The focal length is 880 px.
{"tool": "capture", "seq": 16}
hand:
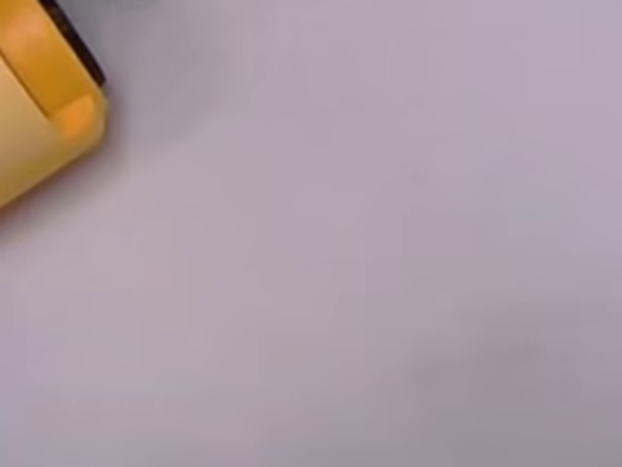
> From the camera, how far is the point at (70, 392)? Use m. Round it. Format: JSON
{"estimate_m": 0.18}
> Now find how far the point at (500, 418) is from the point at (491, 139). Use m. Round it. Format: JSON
{"estimate_m": 0.06}
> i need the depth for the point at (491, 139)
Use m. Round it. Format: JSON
{"estimate_m": 0.19}
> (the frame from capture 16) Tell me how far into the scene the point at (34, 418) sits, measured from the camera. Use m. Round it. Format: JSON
{"estimate_m": 0.18}
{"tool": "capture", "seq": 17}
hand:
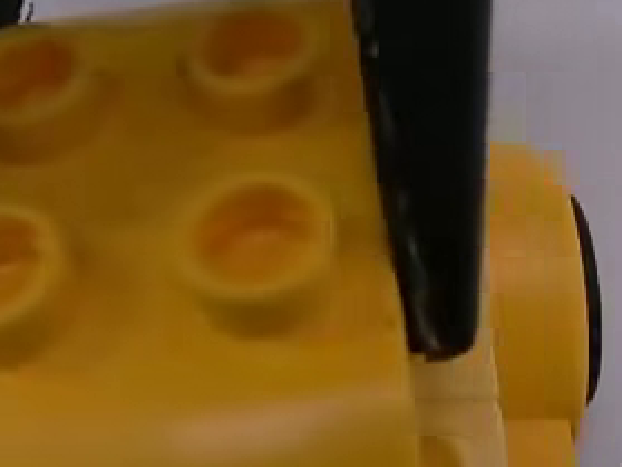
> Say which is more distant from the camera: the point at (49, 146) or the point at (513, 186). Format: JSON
{"estimate": "point at (513, 186)"}
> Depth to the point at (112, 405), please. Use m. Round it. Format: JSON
{"estimate_m": 0.05}
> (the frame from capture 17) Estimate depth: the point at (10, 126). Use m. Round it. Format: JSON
{"estimate_m": 0.06}
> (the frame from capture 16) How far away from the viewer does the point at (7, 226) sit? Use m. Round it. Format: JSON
{"estimate_m": 0.19}
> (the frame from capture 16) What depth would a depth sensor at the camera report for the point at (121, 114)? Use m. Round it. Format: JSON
{"estimate_m": 0.20}
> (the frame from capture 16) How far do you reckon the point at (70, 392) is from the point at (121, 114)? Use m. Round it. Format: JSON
{"estimate_m": 0.06}
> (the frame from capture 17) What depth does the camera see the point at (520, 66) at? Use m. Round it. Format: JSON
{"estimate_m": 0.15}
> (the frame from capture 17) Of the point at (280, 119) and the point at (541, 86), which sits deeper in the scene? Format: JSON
{"estimate": "point at (541, 86)"}
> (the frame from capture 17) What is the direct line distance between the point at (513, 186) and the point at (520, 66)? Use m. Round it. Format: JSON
{"estimate_m": 0.06}
